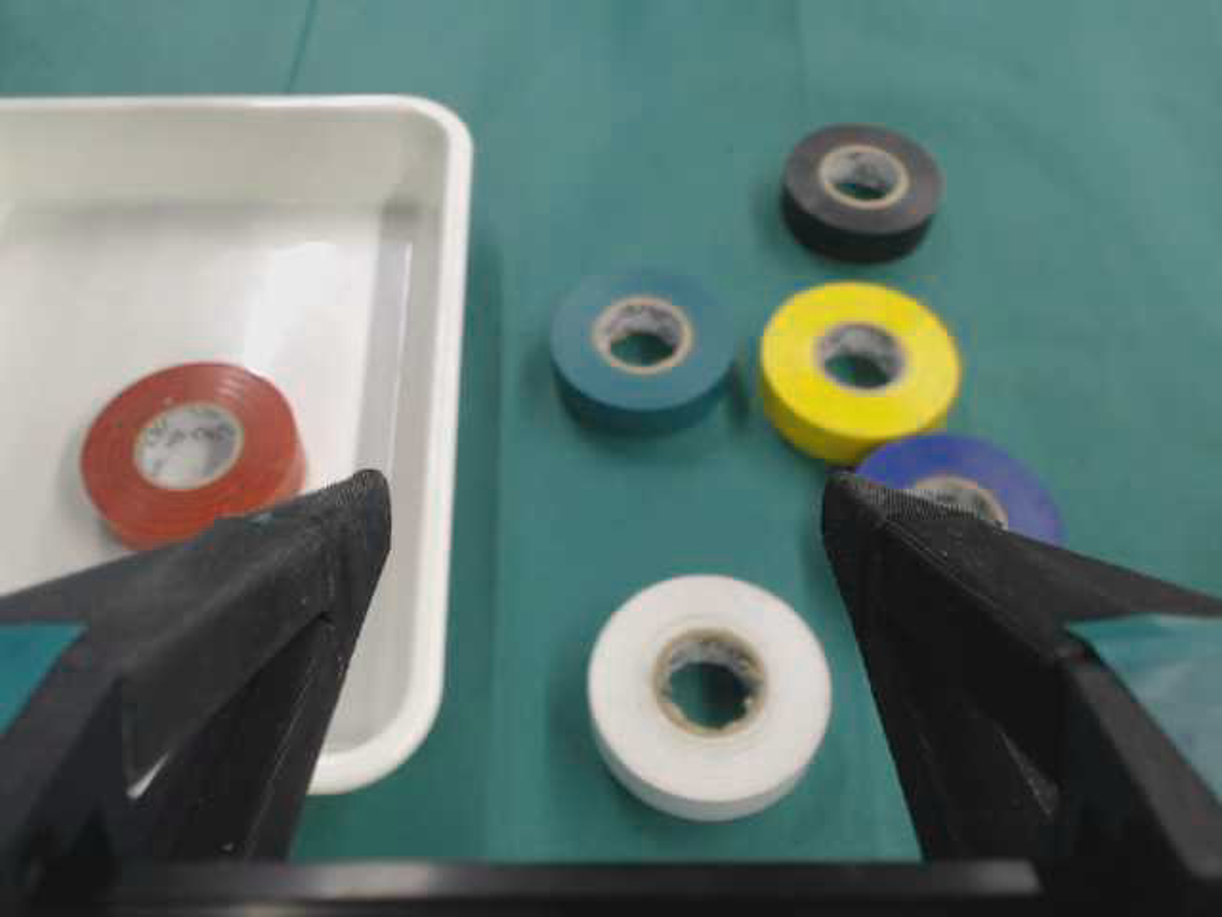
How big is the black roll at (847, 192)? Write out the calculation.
Actual size ≈ 6.6 cm
Endpoints: (783, 192), (940, 192)
Apparent size = 940 - 783 = 157 px
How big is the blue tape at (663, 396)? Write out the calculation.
Actual size ≈ 6.8 cm
Endpoints: (552, 350), (732, 350)
Apparent size = 732 - 552 = 180 px
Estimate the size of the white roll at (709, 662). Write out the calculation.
Actual size ≈ 8.0 cm
Endpoints: (709, 575), (709, 820)
Apparent size = 820 - 575 = 245 px
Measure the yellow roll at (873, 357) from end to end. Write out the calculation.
Actual size ≈ 7.8 cm
Endpoints: (765, 404), (944, 327)
Apparent size = √((944 - 765)² + (404 - 327)²) = 195 px
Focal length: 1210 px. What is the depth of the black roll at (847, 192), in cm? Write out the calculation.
Distance = focal length × actual size / apparent size = 1210 × 6.6 / 157 = 50.9 cm
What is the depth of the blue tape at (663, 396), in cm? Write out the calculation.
Distance = focal length × actual size / apparent size = 1210 × 6.8 / 180 = 45.7 cm
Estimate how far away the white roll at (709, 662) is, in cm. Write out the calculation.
Distance = focal length × actual size / apparent size = 1210 × 8.0 / 245 = 39.5 cm
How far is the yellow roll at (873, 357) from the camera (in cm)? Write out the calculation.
Distance = focal length × actual size / apparent size = 1210 × 7.8 / 195 = 48.4 cm
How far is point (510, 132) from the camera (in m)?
0.56
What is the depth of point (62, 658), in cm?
9.4
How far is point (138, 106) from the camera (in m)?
0.50
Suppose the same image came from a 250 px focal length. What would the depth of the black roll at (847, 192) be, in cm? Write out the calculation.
Distance = focal length × actual size / apparent size = 250 × 6.6 / 157 = 10.5 cm
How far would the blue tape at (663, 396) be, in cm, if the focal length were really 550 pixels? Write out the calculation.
Distance = focal length × actual size / apparent size = 550 × 6.8 / 180 = 20.8 cm
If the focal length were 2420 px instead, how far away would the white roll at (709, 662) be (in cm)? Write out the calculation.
Distance = focal length × actual size / apparent size = 2420 × 8.0 / 245 = 79.0 cm
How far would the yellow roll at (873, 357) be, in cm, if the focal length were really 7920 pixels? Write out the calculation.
Distance = focal length × actual size / apparent size = 7920 × 7.8 / 195 = 316.8 cm
